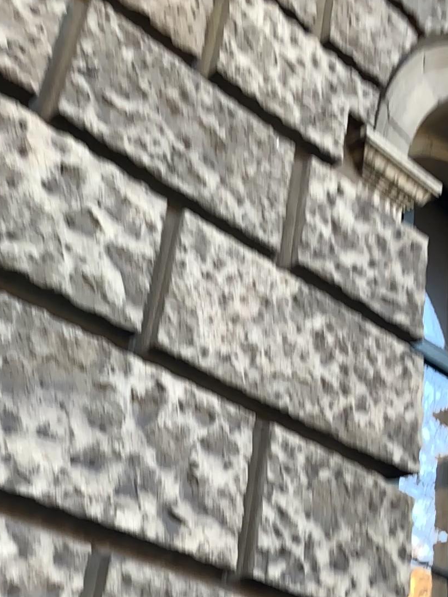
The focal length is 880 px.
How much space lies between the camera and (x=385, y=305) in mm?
3064

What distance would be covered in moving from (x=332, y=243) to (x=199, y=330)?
0.71 metres

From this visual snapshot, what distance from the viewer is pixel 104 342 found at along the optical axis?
2.26 m

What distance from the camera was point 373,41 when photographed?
362cm

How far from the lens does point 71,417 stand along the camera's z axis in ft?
6.96

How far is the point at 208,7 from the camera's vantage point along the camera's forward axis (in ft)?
9.76

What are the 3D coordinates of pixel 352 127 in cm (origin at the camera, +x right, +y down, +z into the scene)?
(48, -64, 329)

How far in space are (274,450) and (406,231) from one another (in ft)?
4.11

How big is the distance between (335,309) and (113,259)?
86cm

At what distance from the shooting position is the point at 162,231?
2496mm

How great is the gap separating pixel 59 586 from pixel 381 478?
1.21 metres

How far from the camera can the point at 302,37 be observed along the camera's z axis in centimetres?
329

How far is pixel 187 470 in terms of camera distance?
90.4 inches

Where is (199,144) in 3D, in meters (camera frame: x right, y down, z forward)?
(-0.07, -0.47, 2.73)

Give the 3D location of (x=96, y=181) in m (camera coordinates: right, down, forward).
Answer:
(-0.34, -0.31, 2.39)

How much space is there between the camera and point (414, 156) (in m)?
4.25
